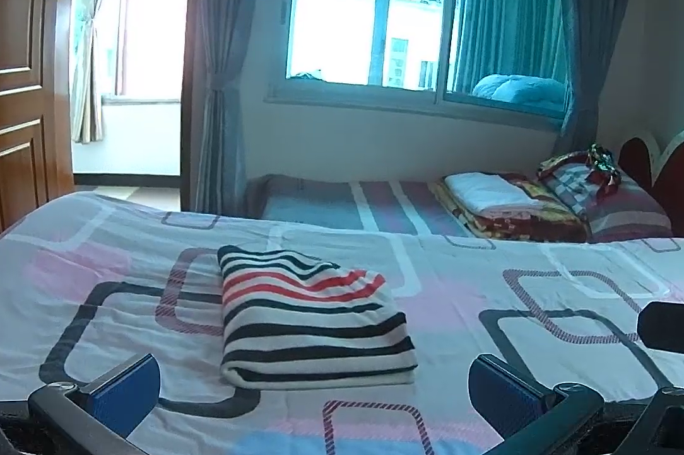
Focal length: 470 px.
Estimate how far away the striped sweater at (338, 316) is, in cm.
55.2
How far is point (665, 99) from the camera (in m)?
1.843
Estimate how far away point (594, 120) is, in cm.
215.4
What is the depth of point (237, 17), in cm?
187.1
